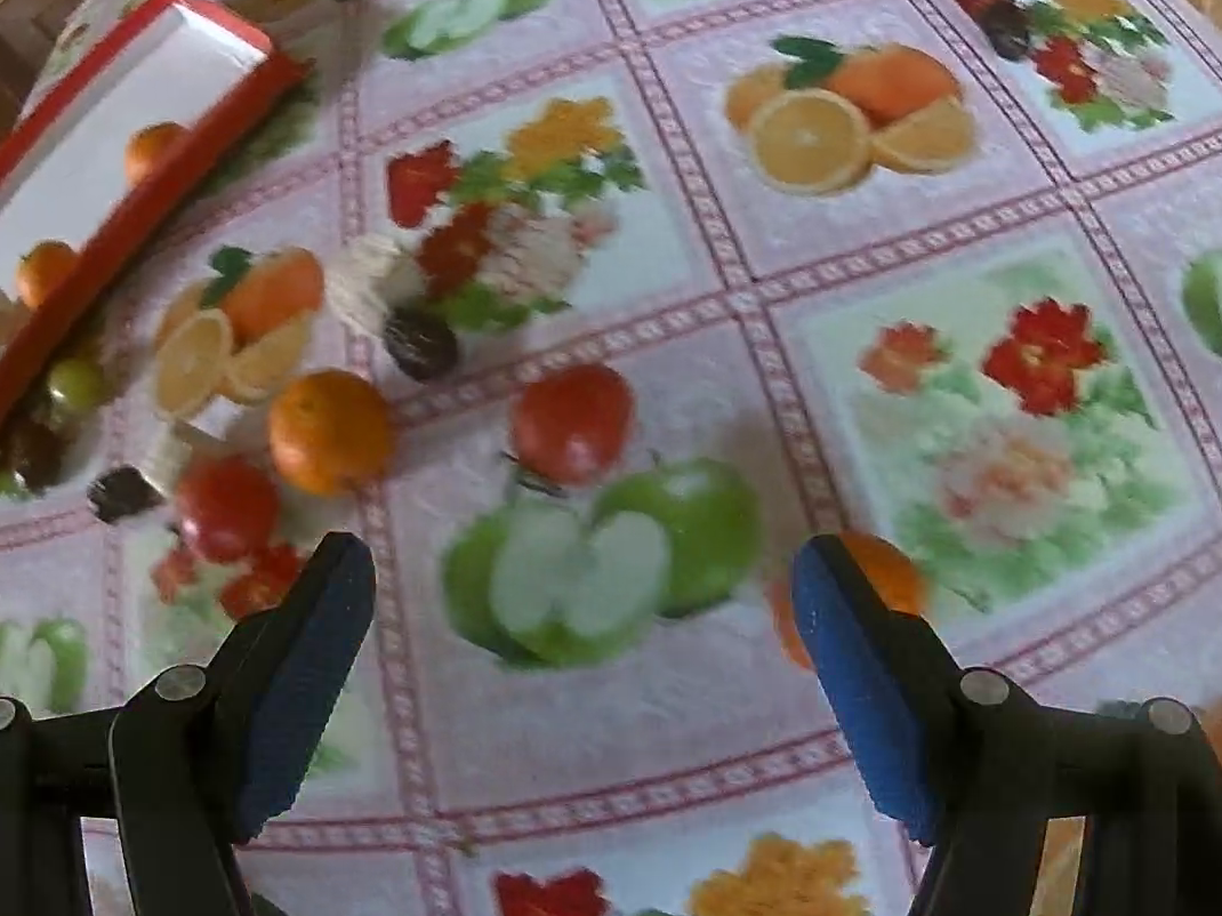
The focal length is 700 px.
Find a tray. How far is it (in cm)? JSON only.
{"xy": [177, 57], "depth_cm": 35.3}
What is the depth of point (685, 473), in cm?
18.0
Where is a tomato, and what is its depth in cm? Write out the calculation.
Location: (570, 418)
Endpoints: (512, 424), (630, 424)
Size in the image = 630 − 512 = 118 px
Actual size ≈ 3.0 cm
Distance = focal length × actual size / size in the image = 700 × 3.0 / 118 = 17.8 cm
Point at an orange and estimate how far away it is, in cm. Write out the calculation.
Location: (329, 424)
Endpoints: (314, 373), (344, 491)
Size in the image = √((344 − 314)² + (491 − 373)²) = 122 px
Actual size ≈ 3.4 cm
Distance = focal length × actual size / size in the image = 700 × 3.4 / 122 = 19.5 cm
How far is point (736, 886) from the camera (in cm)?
12.8
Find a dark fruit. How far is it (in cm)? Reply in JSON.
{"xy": [424, 346], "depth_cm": 20.1}
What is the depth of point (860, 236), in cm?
19.6
